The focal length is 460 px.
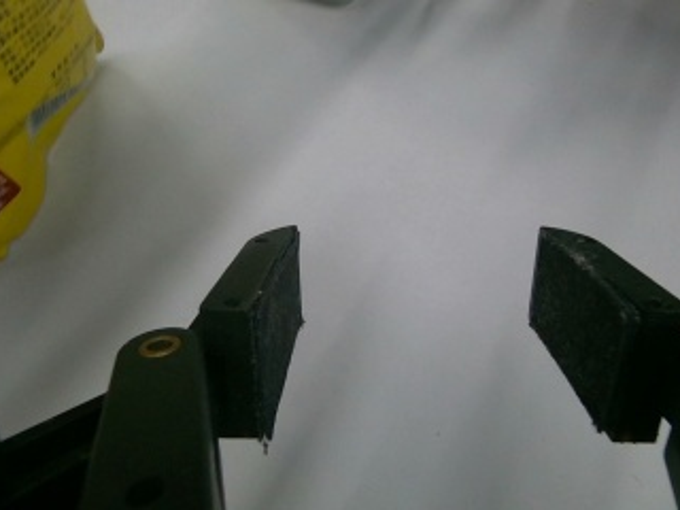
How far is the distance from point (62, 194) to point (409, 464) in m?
0.16

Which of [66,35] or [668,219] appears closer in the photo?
[66,35]

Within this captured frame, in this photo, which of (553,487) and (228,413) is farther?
(553,487)

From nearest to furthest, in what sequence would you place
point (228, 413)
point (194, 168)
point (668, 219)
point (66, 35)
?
point (228, 413)
point (66, 35)
point (194, 168)
point (668, 219)

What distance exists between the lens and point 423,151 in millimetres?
203

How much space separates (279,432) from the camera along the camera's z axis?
0.499 feet

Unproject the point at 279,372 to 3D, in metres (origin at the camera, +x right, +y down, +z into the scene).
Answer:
(-0.011, 0.022, 0.087)

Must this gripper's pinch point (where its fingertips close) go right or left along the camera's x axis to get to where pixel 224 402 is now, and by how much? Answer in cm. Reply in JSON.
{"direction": "left", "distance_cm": 3.6}

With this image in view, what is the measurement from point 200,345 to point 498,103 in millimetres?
199

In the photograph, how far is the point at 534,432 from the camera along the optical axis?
162 millimetres

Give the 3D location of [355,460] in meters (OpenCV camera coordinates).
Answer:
(0.005, 0.068, 0.151)

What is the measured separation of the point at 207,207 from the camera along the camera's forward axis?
7.08 inches

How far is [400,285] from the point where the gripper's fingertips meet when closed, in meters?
0.07

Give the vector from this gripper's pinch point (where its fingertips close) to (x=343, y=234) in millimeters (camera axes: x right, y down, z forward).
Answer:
(-16, -10, 72)

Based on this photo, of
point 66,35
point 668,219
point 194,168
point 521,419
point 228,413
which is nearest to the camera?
point 228,413

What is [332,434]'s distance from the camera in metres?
0.15

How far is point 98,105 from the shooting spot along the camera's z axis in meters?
0.19

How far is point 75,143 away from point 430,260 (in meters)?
0.14

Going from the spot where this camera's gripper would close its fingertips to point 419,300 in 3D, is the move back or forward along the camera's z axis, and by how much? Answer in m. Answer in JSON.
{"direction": "forward", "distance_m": 0.066}

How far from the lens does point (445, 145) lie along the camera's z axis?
205 mm

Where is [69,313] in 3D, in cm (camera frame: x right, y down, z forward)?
(-9.0, 1.9, 15.9)

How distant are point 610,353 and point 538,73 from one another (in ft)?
0.66

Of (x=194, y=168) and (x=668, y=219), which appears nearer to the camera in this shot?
(x=194, y=168)

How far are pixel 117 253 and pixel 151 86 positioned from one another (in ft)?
0.25

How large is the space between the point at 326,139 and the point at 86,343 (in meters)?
0.12

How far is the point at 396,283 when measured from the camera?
177 millimetres

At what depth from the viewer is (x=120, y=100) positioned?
0.635ft
